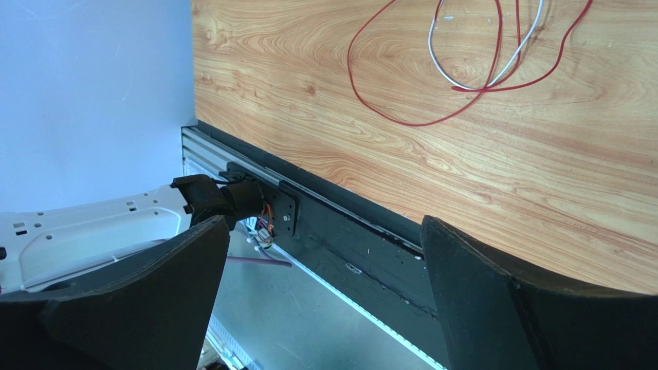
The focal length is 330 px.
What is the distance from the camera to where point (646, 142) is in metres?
0.233

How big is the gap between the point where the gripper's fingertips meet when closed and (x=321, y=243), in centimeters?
35.5

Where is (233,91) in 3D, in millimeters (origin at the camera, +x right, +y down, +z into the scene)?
(-161, -164, 586)

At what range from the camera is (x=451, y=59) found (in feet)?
1.032

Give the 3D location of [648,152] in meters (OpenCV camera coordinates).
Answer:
(0.229, -0.022, 0.233)

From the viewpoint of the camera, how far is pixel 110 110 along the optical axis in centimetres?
65.0

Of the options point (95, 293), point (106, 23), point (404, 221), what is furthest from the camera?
point (106, 23)

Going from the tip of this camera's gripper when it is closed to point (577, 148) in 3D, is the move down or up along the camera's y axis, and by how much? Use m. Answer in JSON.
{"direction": "up", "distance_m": 0.045}

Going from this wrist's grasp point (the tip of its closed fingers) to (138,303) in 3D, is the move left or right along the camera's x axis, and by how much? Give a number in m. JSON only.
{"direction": "left", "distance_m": 0.044}

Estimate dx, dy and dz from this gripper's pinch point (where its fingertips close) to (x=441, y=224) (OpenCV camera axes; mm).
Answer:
(45, -2, -24)

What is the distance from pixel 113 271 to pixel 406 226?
362 millimetres

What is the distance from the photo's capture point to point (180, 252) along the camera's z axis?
101 millimetres

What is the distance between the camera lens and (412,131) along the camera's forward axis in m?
0.359

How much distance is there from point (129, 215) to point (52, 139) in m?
0.359

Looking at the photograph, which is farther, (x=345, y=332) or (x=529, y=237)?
(x=345, y=332)

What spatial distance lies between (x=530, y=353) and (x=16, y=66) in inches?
29.78

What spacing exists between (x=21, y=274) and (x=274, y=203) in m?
0.319

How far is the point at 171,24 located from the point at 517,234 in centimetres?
71.0

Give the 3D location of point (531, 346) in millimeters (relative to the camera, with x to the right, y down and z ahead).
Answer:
(43, 34, 68)

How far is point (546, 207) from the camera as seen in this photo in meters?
0.285

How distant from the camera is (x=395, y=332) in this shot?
43.2 cm

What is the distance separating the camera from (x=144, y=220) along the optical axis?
1.348 feet

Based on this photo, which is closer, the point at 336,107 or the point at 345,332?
the point at 336,107

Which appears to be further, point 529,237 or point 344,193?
point 344,193

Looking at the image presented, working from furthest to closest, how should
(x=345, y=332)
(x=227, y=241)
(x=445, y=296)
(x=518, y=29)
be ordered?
(x=345, y=332) > (x=518, y=29) > (x=227, y=241) > (x=445, y=296)

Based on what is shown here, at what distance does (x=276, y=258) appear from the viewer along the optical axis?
1.949 feet

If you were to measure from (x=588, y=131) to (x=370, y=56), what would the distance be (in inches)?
8.69
